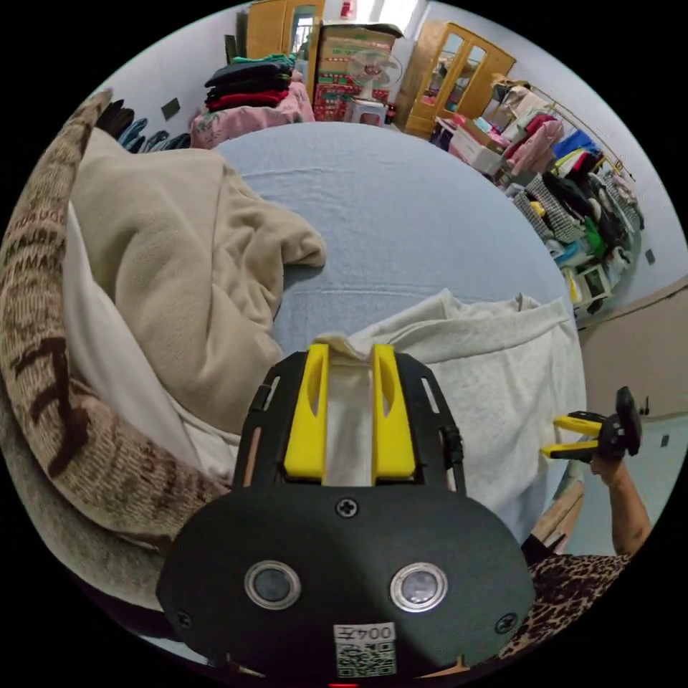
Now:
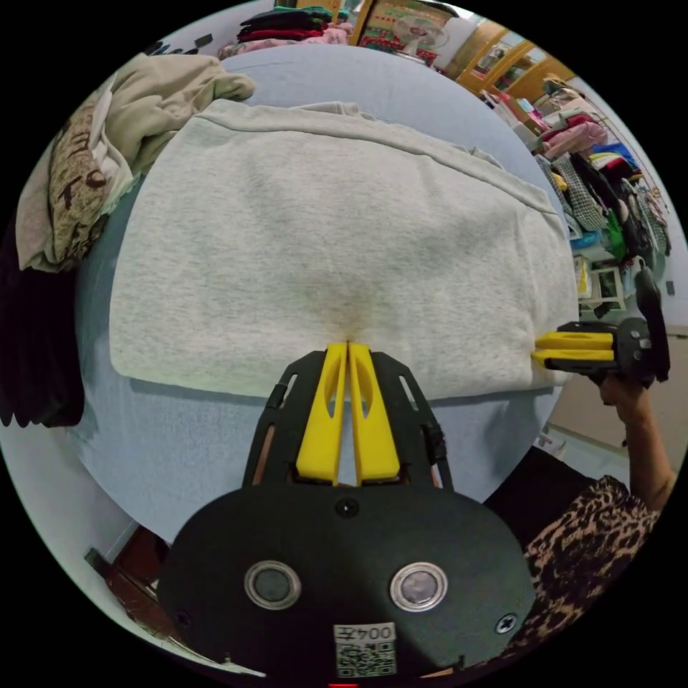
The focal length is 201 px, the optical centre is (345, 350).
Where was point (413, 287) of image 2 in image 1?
[499, 465]
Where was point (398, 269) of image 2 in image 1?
[493, 462]
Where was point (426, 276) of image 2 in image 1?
[504, 455]
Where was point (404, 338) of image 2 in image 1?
[495, 490]
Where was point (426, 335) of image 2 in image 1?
[504, 483]
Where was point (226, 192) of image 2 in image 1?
hidden
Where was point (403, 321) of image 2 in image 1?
[495, 483]
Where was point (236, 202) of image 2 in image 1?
hidden
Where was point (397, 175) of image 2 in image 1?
[489, 391]
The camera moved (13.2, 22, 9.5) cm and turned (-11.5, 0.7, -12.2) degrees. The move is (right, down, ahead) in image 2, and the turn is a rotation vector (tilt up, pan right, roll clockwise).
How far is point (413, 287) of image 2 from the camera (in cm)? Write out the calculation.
In image 1: (499, 465)
Lens distortion: too large to triangulate
Depth by eye ≈ 15.8 cm
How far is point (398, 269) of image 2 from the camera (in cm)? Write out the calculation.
In image 1: (493, 462)
Lens distortion: too large to triangulate
Depth by eye ≈ 15.3 cm
